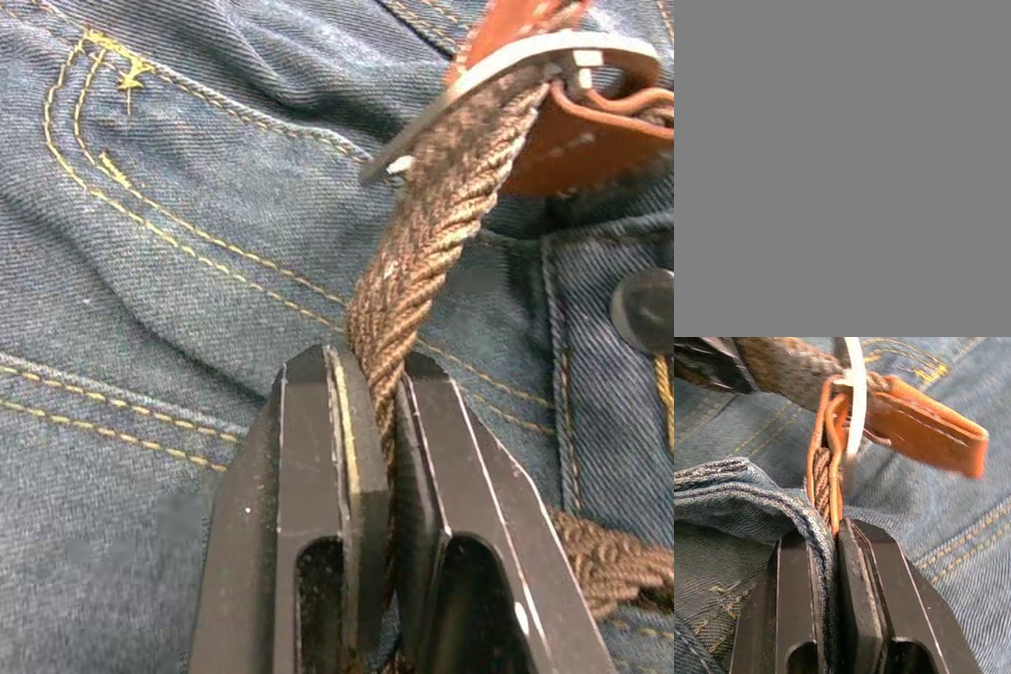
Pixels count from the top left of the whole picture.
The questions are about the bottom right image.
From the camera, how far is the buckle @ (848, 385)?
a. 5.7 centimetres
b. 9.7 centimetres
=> b
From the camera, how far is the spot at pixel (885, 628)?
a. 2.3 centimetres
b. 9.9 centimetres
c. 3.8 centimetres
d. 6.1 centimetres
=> d
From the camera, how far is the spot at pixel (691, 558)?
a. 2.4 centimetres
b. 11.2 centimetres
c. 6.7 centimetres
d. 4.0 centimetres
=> b
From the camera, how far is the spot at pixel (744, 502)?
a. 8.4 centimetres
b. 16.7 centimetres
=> a
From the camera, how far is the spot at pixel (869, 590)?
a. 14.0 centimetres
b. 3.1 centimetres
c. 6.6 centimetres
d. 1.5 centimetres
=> c
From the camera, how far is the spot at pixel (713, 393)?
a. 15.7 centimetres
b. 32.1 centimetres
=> a
